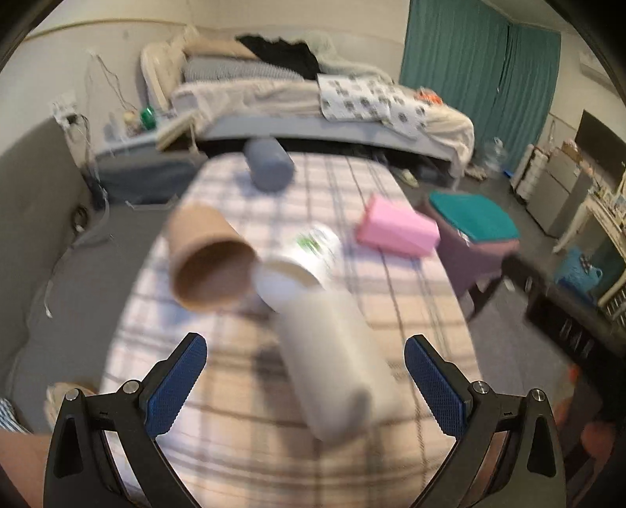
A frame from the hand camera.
What's the distance from my viewpoint to the pink box at (396, 230)? I need it in centimetres. Just the number.
Answer: 27.6
From this vantage point, how far off is the brown paper cup at (208, 262)? I need it in centimetres. Just the number.
Answer: 27.0
Determine the distance from the brown paper cup at (208, 262) to the blue-grey cylinder at (270, 165). I need it in centimetres. Just the number.
Answer: 17.7
nearer the camera? the tall white cylinder at (333, 364) or the blue-grey cylinder at (270, 165)
Answer: tall white cylinder
From where the camera stands, is the checked tablecloth at (392, 297) or the spot at (441, 121) closer?
Answer: checked tablecloth at (392, 297)
Find the distance between the spot at (280, 259) and the camera. I need it in centimetres. Just the number.
Answer: 19.5
